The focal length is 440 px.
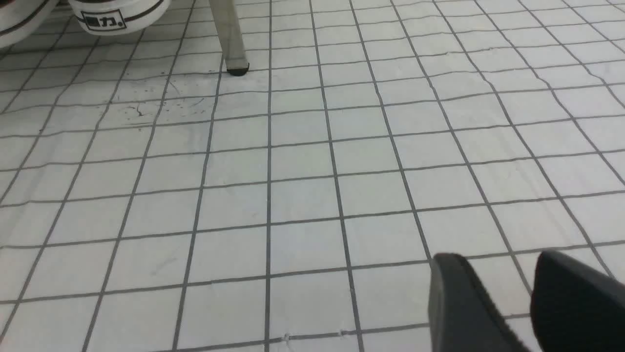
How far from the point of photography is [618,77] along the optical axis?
390mm

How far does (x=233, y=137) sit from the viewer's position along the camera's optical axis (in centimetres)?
35.7

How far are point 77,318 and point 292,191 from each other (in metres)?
0.148

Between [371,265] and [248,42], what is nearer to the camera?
[371,265]

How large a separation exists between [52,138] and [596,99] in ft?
1.483

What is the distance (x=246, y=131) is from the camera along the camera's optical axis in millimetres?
362

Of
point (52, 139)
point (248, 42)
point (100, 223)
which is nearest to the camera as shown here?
point (100, 223)

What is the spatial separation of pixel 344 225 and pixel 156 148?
0.168 metres

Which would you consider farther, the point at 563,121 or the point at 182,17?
the point at 182,17

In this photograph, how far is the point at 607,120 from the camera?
34.6 cm

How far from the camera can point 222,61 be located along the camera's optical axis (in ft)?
1.478

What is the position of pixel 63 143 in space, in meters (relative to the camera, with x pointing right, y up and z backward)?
(-0.203, 0.030, -0.363)

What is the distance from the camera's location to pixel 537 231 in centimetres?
27.2

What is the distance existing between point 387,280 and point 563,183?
0.145 m

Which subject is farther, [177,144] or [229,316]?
[177,144]

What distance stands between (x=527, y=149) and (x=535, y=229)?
77 mm

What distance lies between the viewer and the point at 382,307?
0.794ft

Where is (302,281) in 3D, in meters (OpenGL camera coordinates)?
(-0.006, -0.059, -0.256)

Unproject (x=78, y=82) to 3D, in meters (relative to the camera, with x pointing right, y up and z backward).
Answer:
(-0.230, 0.095, -0.437)

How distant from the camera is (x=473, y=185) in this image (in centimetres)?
30.4

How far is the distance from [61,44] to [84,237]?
0.320m

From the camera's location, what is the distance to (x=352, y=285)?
252 mm

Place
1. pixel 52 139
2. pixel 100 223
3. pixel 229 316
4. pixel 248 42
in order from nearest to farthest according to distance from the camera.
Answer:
pixel 229 316
pixel 100 223
pixel 52 139
pixel 248 42
